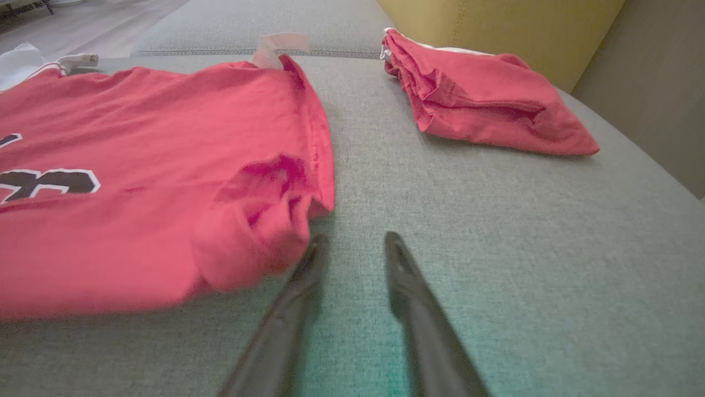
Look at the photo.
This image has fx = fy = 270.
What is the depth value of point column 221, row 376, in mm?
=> 107 mm from the camera.
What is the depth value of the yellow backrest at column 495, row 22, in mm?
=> 424 mm from the camera.
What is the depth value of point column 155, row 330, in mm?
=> 114 mm from the camera.
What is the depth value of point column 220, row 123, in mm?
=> 196 mm from the camera.
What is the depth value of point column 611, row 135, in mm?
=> 260 mm from the camera.
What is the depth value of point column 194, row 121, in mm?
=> 197 mm from the camera.
